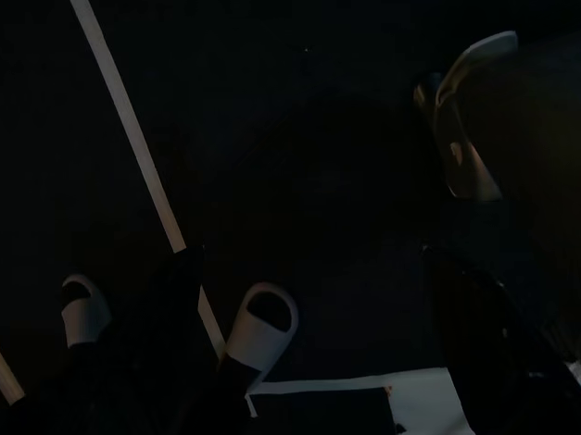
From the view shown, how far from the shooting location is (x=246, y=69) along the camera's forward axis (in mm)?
515

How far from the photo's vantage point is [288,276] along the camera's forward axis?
601 mm

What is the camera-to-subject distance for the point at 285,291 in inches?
23.94

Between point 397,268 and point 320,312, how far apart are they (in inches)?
5.67

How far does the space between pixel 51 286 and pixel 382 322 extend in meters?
0.589

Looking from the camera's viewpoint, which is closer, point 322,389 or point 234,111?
point 234,111

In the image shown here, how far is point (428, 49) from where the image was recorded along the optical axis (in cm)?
46.9

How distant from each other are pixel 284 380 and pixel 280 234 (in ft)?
0.920

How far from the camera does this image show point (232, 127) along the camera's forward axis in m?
0.542

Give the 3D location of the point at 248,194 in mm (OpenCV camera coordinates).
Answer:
(-62, -35, 569)

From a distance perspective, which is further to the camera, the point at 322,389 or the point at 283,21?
the point at 322,389

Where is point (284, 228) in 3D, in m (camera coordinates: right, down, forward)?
(-0.008, 0.016, 0.576)

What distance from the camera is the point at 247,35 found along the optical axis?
50.3 centimetres

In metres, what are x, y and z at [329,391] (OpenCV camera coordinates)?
(0.069, 0.306, 0.662)

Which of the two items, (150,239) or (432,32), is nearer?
(432,32)

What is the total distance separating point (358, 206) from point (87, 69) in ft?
1.472

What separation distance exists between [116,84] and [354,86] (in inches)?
13.70

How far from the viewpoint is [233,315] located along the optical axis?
0.640 m

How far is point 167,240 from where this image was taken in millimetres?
618

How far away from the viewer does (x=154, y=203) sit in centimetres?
60.1

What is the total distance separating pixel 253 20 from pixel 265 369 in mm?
523
